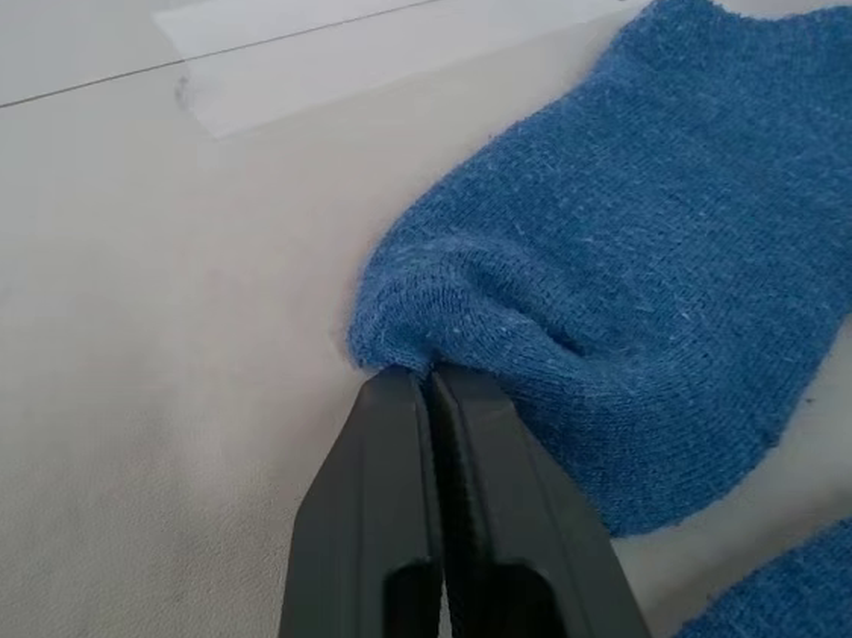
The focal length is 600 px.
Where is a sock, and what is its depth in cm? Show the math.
Location: (634, 258)
Opposite edges: (514, 125), (833, 337)
Apparent span = √((833 − 514)² + (337 − 125)²) = 383 px
Actual span ≈ 7.5 cm
Distance from the camera = focal length × actual span / apparent span = 600 × 7.5 / 383 = 11.7 cm
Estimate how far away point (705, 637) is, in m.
0.08
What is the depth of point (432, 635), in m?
0.06
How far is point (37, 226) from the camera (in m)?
0.12
